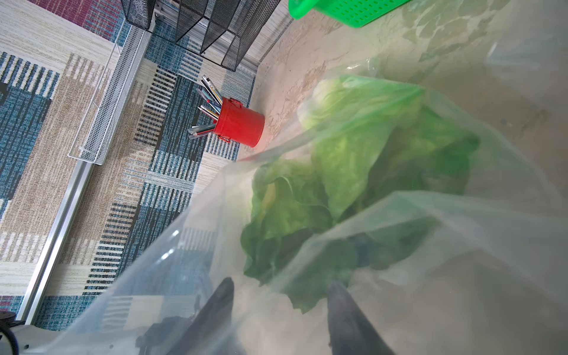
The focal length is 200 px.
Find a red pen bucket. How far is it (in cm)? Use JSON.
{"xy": [239, 126], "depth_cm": 50.8}
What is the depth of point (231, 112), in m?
0.493
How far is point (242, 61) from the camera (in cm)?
76.0
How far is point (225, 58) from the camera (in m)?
0.610
